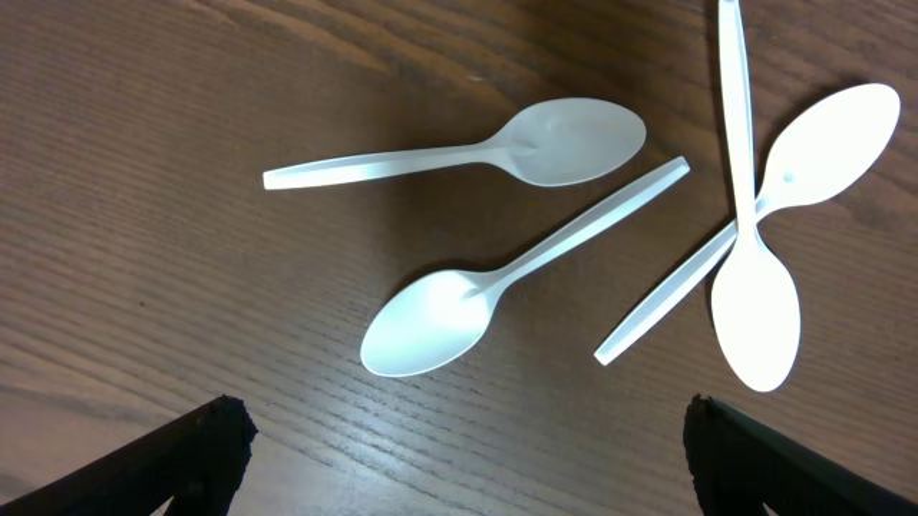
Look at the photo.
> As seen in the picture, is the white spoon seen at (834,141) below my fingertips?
No.
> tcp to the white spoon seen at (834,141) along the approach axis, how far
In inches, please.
5.3in.
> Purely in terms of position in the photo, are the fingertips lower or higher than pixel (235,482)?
Higher.
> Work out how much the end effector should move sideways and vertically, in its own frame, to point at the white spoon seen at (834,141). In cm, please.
Right: 16.4cm, up: 3.0cm.
